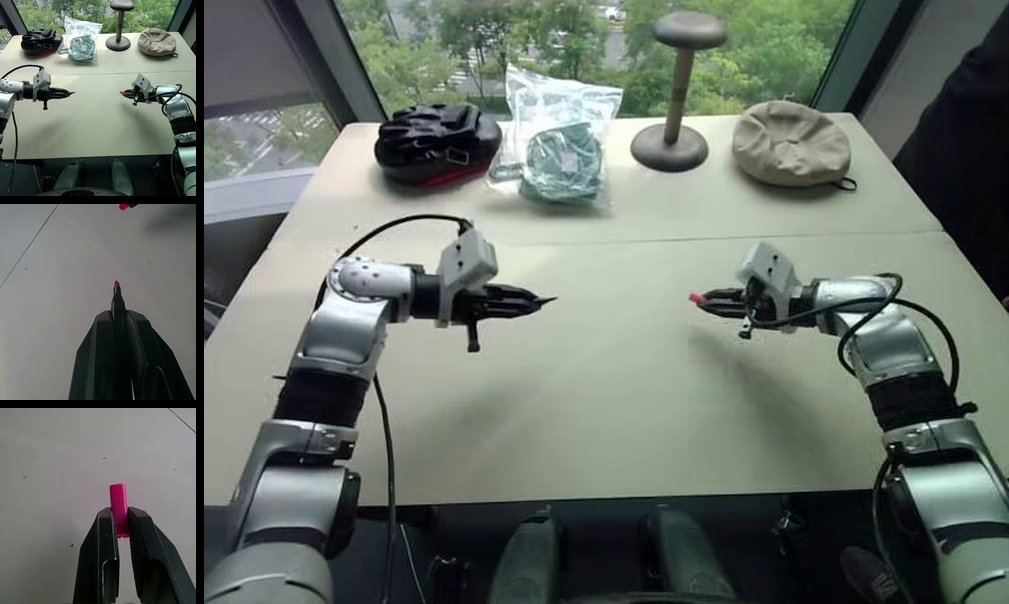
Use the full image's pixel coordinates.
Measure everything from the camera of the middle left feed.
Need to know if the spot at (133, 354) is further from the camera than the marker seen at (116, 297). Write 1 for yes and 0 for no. 0
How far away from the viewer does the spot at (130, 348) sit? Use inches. 2.8 inches
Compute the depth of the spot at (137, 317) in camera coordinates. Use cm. 7.7 centimetres
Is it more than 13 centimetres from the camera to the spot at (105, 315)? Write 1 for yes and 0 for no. 0
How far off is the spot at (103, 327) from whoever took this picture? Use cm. 7.2 centimetres
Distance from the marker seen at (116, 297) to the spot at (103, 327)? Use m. 0.034 metres
